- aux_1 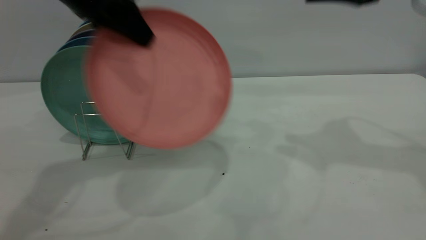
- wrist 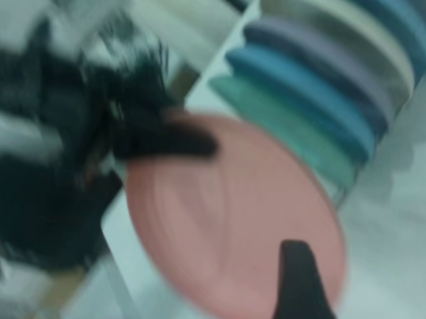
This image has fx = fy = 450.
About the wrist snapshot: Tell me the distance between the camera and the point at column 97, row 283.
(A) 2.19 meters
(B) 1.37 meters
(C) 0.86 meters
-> (C) 0.86 meters
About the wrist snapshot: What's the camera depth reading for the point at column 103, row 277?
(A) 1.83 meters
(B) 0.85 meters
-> (B) 0.85 meters
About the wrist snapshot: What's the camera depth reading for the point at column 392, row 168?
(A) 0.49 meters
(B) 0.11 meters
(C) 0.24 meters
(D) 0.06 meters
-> (A) 0.49 meters
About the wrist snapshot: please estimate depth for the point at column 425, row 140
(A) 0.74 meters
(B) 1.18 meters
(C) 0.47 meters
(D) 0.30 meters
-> (C) 0.47 meters
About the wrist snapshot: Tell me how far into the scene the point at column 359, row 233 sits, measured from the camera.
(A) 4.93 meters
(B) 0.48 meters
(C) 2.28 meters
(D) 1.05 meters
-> (B) 0.48 meters
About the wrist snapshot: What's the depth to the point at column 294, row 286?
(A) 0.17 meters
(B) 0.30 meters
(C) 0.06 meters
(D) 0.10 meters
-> (D) 0.10 meters
